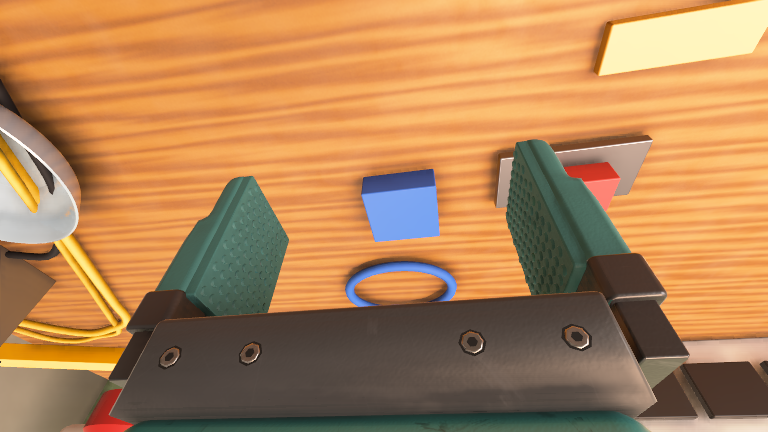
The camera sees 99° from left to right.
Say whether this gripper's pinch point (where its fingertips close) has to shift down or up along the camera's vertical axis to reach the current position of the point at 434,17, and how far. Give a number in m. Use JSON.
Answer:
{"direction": "up", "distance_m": 0.169}

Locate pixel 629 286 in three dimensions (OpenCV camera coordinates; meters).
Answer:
(0.050, 0.014, 0.067)

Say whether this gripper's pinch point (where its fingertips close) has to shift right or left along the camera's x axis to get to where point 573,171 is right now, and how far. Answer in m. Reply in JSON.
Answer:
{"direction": "right", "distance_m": 0.207}

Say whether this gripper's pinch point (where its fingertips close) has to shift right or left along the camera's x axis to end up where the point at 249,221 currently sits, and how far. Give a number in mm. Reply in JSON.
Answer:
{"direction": "left", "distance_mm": 49}

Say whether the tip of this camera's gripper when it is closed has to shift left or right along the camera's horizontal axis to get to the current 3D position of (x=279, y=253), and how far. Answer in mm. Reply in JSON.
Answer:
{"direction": "left", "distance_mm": 45}

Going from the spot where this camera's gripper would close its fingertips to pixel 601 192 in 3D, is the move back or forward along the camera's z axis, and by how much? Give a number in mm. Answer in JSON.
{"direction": "forward", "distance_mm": 226}

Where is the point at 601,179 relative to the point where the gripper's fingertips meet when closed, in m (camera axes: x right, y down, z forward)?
(0.228, -0.031, 0.215)

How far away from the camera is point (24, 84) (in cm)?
34.4

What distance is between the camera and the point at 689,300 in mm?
606

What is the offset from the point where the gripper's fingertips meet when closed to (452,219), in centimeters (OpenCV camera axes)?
(9.7, 1.2, 34.0)

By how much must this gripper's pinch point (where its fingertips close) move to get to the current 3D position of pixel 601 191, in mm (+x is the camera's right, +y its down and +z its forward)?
(234, -19, 225)

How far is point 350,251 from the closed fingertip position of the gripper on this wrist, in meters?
0.406

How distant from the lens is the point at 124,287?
62.1 cm

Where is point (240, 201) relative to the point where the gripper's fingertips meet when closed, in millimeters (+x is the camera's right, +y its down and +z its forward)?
(-51, 2, -17)

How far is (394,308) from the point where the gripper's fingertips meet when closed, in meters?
0.069

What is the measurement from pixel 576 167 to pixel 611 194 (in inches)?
1.82

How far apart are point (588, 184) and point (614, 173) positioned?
0.029m

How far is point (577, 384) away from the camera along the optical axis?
52 mm

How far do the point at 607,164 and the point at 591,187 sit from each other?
35 mm

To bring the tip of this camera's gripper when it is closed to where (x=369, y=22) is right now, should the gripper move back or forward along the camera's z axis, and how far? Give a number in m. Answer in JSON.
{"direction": "forward", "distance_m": 0.165}
